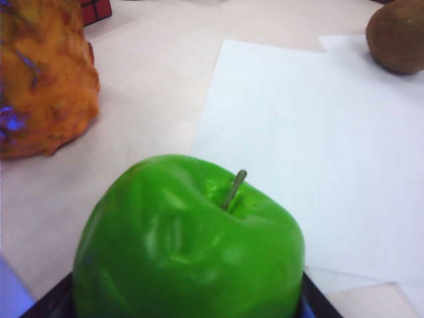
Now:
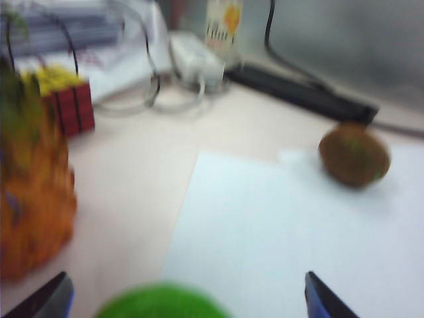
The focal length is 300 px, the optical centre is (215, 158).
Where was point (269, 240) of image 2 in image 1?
[302, 125]
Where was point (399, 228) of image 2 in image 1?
out of view
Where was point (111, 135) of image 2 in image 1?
[131, 22]
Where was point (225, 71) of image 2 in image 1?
out of view
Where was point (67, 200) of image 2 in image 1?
[87, 71]
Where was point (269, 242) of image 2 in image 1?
[303, 127]
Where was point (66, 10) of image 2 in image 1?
out of view
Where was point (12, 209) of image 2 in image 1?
[27, 69]
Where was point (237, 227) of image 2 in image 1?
[268, 113]
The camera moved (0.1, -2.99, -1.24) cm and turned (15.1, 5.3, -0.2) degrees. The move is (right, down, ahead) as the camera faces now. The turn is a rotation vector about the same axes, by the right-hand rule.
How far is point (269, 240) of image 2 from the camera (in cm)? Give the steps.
Same point in image 1: (302, 125)
Lens distortion: small
Corrected for the turn = (302, 125) rotated by (-15.1, -5.3, 0.2) degrees = (273, 205)
Parallax in y = 205 - 240 = -35 px
Pixels from centre = 205 - 158 = 47 px
Depth = (focal length * move down - pixels from centre * move ahead) / parallax = (300 * (-2.99) - 47 * (-1.24)) / (-35) = (-897 - (-58.28)) / (-35) = -838.72 / (-35) = 24.0 cm
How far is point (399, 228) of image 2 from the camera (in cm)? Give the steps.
Same point in image 1: out of view, so can't triangulate
Estimated depth ~ 27.3 cm
